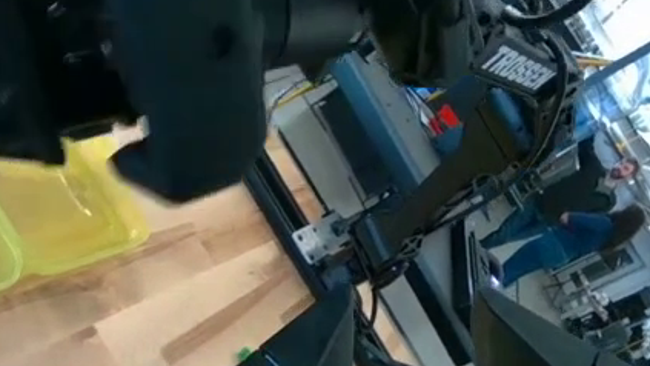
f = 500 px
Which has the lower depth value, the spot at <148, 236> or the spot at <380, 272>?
spot at <148, 236>
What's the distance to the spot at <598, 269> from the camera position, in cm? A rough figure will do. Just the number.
434
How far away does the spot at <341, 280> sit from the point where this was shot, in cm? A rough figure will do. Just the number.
68
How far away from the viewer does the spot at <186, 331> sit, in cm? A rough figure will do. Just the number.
47
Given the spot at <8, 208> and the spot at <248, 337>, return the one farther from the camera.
spot at <248, 337>
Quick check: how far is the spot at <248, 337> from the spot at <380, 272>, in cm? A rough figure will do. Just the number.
20
